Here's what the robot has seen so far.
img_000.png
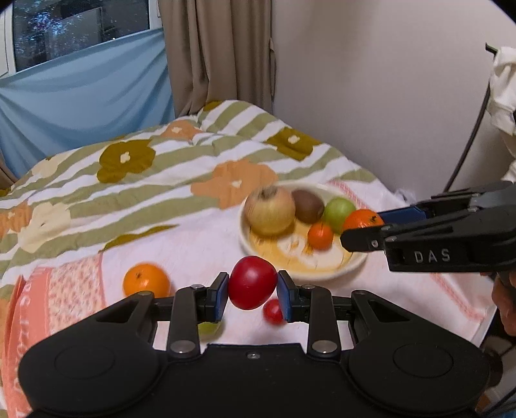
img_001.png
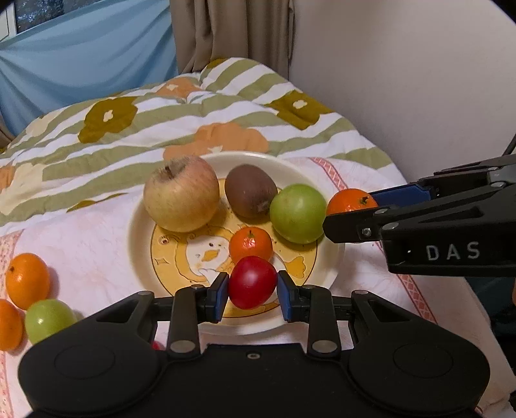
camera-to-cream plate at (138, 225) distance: 0.210 m
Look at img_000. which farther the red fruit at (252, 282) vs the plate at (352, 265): the plate
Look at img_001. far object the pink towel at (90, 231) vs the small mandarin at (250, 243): the pink towel
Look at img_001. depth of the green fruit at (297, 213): 0.194 m
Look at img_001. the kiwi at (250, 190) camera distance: 0.223 m
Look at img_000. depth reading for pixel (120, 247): 0.342 m
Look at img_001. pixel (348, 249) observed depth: 0.231 m
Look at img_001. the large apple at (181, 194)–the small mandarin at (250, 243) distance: 0.069 m
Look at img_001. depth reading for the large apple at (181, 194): 0.187 m
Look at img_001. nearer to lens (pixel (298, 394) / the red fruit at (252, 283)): pixel (298, 394)
